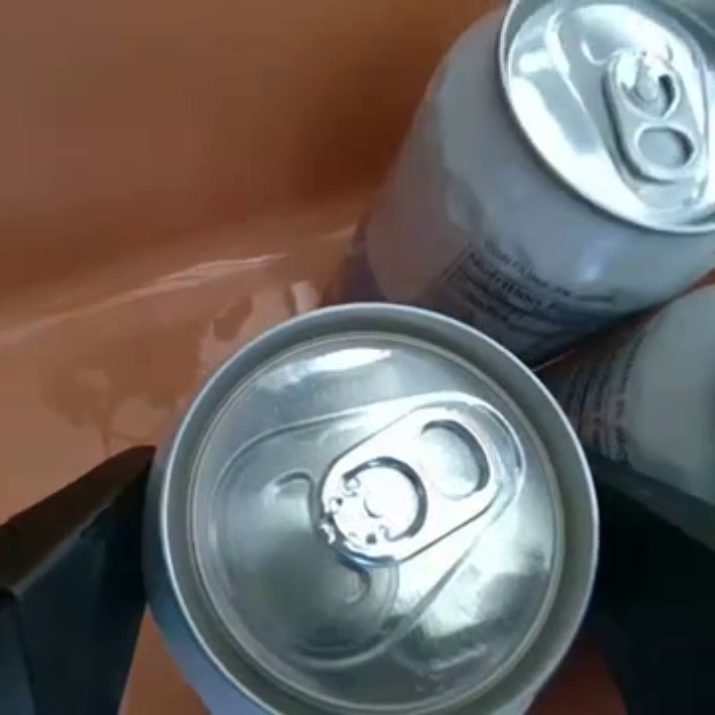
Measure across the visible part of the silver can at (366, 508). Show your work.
Actual size: about 5.6 cm
Edge pixels: (149, 508), (594, 508)
Size in the image = 594 - 149 = 445 px
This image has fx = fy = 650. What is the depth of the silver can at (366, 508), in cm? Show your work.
Distance = focal length * actual size / size in the image = 650 * 5.6 / 445 = 8.2 cm
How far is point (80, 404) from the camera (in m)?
0.19
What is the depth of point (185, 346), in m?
0.20
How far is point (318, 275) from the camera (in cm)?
21.3
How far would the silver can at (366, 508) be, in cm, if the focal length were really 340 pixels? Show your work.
Distance = focal length * actual size / size in the image = 340 * 5.6 / 445 = 4.3 cm
